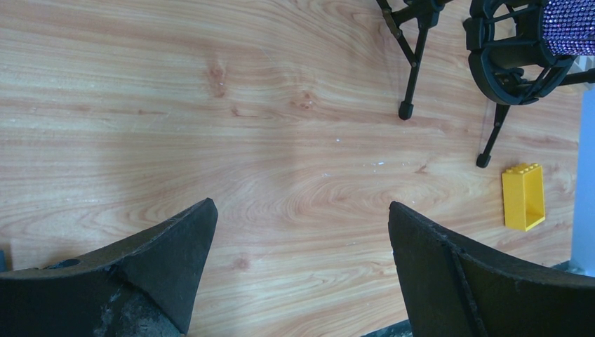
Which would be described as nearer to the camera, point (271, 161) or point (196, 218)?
point (196, 218)

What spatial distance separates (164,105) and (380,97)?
0.238m

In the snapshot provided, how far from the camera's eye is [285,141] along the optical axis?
0.302 metres

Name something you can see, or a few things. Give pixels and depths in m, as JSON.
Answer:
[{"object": "tabletop", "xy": [210, 105], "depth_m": 0.264}]

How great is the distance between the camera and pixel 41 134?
208 mm

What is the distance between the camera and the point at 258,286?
29.7cm

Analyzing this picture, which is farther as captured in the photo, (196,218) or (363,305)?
(363,305)

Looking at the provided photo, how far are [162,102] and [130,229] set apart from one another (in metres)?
0.105

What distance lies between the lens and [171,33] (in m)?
0.245

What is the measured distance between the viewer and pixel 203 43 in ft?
0.845

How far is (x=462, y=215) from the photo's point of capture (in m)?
0.457

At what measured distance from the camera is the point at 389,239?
382 mm

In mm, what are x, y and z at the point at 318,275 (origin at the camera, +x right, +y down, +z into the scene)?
(17, 114, 331)

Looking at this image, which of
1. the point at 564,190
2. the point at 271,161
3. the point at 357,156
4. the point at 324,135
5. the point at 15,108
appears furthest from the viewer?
the point at 564,190

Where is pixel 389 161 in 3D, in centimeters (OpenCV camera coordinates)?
(10.6, -1.3, 37.4)

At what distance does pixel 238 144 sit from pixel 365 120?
0.154 meters

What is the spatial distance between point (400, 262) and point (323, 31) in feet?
0.865

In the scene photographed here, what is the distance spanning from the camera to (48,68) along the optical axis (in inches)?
8.18
